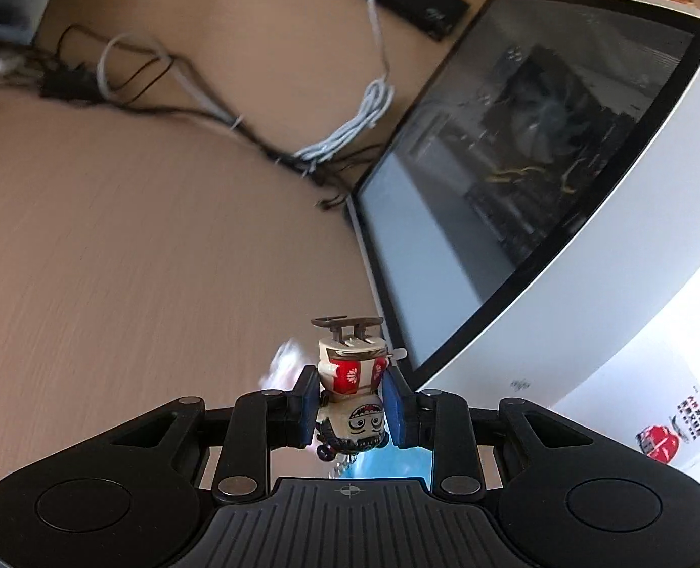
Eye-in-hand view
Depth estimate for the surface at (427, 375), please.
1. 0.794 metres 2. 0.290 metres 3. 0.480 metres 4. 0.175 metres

2

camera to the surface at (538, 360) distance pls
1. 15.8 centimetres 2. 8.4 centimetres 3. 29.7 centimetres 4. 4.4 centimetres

3

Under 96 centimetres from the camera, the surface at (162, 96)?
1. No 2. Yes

2

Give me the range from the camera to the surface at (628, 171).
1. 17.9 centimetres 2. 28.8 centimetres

1

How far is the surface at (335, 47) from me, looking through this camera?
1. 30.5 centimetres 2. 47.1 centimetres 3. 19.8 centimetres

2

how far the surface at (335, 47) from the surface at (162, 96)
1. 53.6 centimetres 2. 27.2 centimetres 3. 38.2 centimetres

2

